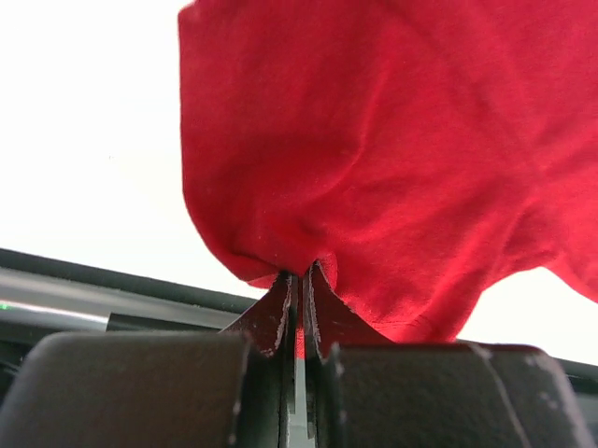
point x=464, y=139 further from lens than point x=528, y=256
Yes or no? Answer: No.
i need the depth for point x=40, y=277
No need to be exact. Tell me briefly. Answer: Looks like 158 millimeters.
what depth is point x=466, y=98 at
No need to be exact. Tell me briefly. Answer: 140 millimeters from the camera.
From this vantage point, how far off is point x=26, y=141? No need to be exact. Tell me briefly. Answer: 124 millimeters or so.
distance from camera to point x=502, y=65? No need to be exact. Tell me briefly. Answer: Depth: 135 millimeters.
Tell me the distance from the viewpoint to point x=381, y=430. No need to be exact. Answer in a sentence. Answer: That's 29 millimeters.
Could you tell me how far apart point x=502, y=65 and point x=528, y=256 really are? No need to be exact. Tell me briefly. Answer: Roughly 99 millimeters.
